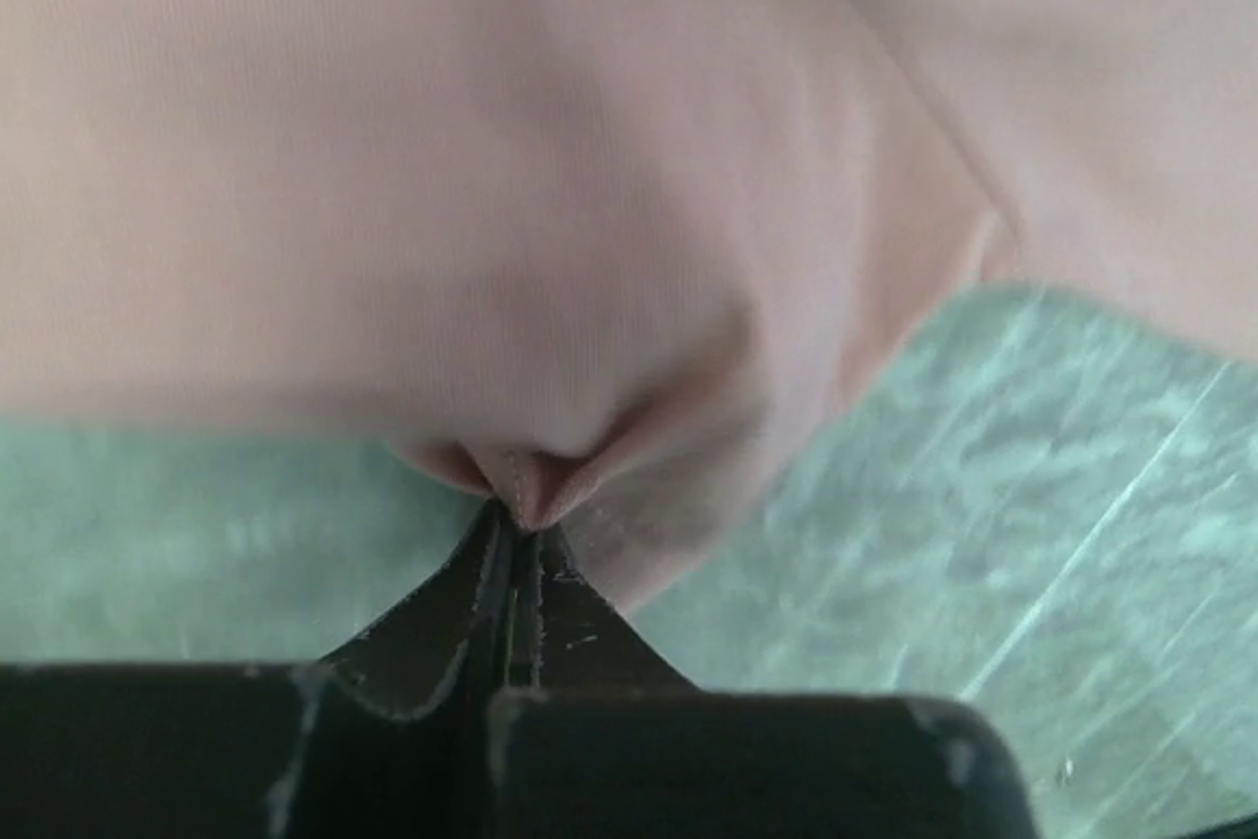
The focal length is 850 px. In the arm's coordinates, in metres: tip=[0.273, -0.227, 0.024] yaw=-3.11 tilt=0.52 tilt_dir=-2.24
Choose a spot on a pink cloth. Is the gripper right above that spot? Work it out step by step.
Pink cloth: pixel (570, 196)
Where the gripper would land: (505, 484)
Gap right in the picture ≈ 0.010 m
Gap up in the picture ≈ 0.055 m
Picture right, in the arm's axes = (cos(yaw), sin(yaw)) = (cos(-3.11), sin(-3.11)) = (-1.000, -0.032)
Picture up, in the arm's axes = (-sin(yaw), cos(yaw)) = (0.032, -1.000)
Move = gap right × picture right + gap up × picture up = 0.010 × (-1.000, -0.032) + 0.055 × (0.032, -1.000) = (-0.008, -0.055) m
Goal = tip + move = (0.273, -0.227) + (-0.008, -0.055) = (0.265, -0.282) m
Length of the move = √((-0.008)² + (-0.055)²) = 0.056 m
Lined up (within 0.02 m)? 0.056 ≥ 0.02, so no
